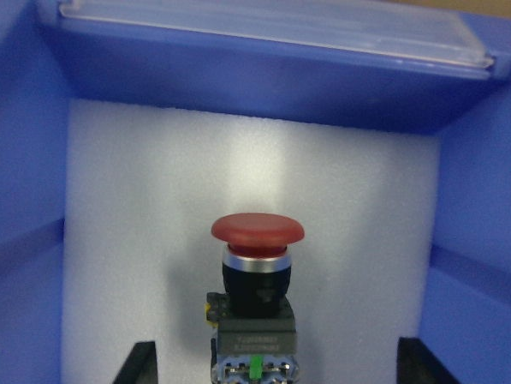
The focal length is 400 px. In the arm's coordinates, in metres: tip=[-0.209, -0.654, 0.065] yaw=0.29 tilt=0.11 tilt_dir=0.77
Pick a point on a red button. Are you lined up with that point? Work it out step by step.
Red button: pixel (254, 235)
Where the gripper would land: (274, 348)
Gap right in the image ≈ -0.007 m
Gap up in the image ≈ 0.046 m
Image right, in the arm's axes = (cos(yaw), sin(yaw)) = (cos(0.29), sin(0.29)) = (0.958, 0.286)
Image up, in the arm's axes = (-sin(yaw), cos(yaw)) = (-0.286, 0.958)
Move = gap right × image right + gap up × image up = -0.007 × (0.958, 0.286) + 0.046 × (-0.286, 0.958) = (-0.020, 0.042) m
Goal = tip + move = (-0.209, -0.654) + (-0.020, 0.042) = (-0.229, -0.612) m
Length of the move = √((-0.020)² + 0.042²) = 0.047 m
Lined up (within 0.02 m)? 0.047 ≥ 0.02, so no
